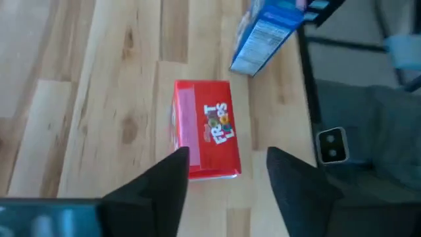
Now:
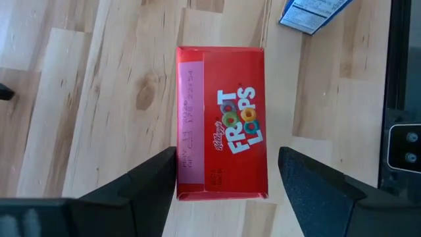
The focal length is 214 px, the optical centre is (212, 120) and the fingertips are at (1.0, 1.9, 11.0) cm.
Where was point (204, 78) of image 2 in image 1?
[195, 98]
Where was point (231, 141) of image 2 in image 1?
[215, 136]
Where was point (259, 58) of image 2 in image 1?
[226, 86]
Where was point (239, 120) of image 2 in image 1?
[218, 123]
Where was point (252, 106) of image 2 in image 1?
[226, 114]
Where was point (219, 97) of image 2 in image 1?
[205, 109]
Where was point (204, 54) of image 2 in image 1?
[193, 83]
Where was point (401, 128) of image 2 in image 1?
[324, 133]
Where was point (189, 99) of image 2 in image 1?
[186, 111]
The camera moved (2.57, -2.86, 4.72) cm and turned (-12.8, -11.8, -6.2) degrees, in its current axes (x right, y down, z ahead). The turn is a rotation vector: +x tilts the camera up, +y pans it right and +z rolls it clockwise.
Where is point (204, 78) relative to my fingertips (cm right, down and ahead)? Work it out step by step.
In image 1: (195, 98)
Lens distortion: small
Corrected for the turn = (195, 98) rotated by (12.8, 11.8, 6.2) degrees = (245, 48)
Shift in x = 245 − 204 = 41 px
Pixels from centre = 245 − 212 = 33 px
Depth = (focal length × move right − pixels from centre × move ahead) ÷ shift = (214 × 2.57 − 33 × 4.72) ÷ 41 = (549.98 − 155.76) ÷ 41 = 394.22 ÷ 41 = 9.6 cm
Right of the camera = (x − centre x) × depth ÷ focal length = (204 − 212) × 9.6 ÷ 214 = -0.4 cm
Down from the camera = (y − centre y) × depth ÷ focal length = (78 − 120) × 9.6 ÷ 214 = -1.9 cm
From the fingertips = (right, down, depth) − fingertips = (-0.4, -1.9, 9.6) − (1.0, 1.9, 11.0) = (-1.4, -3.8, -1.4) cm
Would closing now pinch that exact spot? no
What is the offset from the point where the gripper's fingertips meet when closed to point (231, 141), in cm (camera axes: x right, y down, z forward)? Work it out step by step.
In image 1: (215, 136)
Lens distortion: small
Corrected for the turn = (215, 136) rotated by (12.8, 11.8, 6.2) degrees = (261, 90)
Shift in y = 90 − 141 = -51 px
Pixels from centre = 90 − 120 = -30 px
Depth = (focal length × move down − pixels from centre × move ahead) ÷ shift = (214 × (-2.86) − (-30) × 4.72) ÷ (-51) = (-612.04 − (-141.6)) ÷ (-51) = -470.44 ÷ (-51) = 9.2 cm
Right of the camera = (x − centre x) × depth ÷ focal length = (231 − 212) × 9.2 ÷ 214 = 0.8 cm
Down from the camera = (y − centre y) × depth ÷ focal length = (141 − 120) × 9.2 ÷ 214 = 0.9 cm
From the fingertips = (right, down, depth) − fingertips = (0.8, 0.9, 9.2) − (1.0, 1.9, 11.0) = (-0.2, -1.0, -1.8) cm
Would closing now pinch that exact spot? maybe
